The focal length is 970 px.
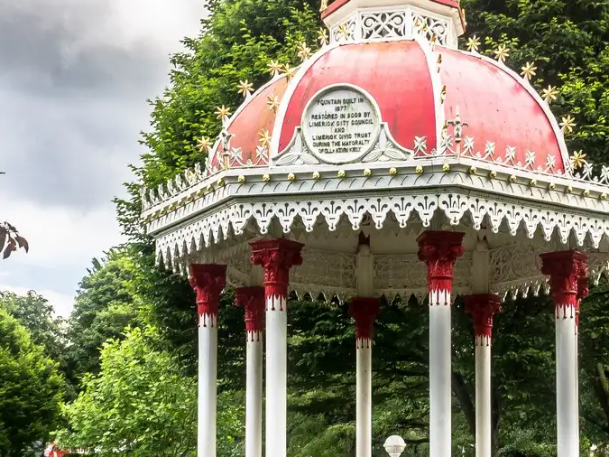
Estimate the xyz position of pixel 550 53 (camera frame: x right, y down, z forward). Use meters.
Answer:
(4.15, -2.93, 16.16)

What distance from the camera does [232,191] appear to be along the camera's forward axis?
9.57 metres

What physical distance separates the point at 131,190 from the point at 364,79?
10.1 m

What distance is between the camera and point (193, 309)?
19.0 metres

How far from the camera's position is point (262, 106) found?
11.3 m

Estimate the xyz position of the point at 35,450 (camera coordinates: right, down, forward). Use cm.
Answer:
(-1001, 829, 3658)

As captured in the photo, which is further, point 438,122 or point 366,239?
point 366,239

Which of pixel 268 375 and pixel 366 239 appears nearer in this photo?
pixel 268 375

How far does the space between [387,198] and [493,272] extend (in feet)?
13.8

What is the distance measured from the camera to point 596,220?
10.0 m

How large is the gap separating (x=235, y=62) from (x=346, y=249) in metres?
5.91

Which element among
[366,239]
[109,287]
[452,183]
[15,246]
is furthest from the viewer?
[109,287]

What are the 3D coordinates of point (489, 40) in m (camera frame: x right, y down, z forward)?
(3.06, -3.10, 15.92)

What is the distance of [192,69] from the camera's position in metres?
19.3

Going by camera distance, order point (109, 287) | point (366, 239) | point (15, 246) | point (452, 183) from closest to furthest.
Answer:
point (15, 246), point (452, 183), point (366, 239), point (109, 287)

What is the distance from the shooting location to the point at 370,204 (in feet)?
30.3

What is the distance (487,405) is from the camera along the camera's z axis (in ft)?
41.3

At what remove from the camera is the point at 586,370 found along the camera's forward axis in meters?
17.8

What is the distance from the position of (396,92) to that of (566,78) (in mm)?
6401

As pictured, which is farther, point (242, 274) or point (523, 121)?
point (242, 274)

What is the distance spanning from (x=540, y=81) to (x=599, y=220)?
6.98 m

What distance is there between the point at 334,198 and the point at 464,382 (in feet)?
39.1

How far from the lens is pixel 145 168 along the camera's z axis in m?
19.0
